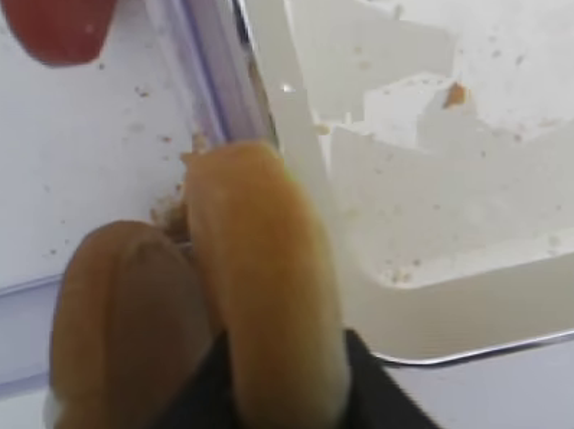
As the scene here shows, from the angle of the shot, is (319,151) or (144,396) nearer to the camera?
(144,396)

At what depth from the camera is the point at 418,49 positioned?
0.176 m

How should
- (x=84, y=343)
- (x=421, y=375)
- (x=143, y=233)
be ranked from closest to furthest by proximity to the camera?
(x=84, y=343) → (x=143, y=233) → (x=421, y=375)

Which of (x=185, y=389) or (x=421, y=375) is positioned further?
(x=421, y=375)

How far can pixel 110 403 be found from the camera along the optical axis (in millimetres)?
122

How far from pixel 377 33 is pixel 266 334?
0.342 ft

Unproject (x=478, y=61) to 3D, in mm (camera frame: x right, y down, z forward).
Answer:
(48, -38, 178)

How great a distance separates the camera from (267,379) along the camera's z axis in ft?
0.303

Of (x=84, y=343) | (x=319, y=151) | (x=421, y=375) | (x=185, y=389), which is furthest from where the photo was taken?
(x=421, y=375)

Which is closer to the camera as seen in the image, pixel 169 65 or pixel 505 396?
pixel 169 65

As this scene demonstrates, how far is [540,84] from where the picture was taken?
18.1 centimetres

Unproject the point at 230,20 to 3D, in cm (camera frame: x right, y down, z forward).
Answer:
(-1.4, -4.8, 17.4)

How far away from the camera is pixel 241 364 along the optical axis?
0.309 ft

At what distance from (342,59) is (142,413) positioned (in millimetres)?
98

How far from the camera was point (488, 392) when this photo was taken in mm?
228

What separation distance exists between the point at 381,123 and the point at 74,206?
0.284ft

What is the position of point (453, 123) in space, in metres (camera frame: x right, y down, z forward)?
(0.043, -0.024, 0.185)

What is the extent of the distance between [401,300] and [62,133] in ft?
0.344

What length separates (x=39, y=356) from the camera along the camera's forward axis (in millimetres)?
215

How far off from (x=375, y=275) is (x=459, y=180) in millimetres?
36

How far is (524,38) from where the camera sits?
17.6 centimetres

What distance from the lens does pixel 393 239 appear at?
0.655ft

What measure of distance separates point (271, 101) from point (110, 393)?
0.087 meters
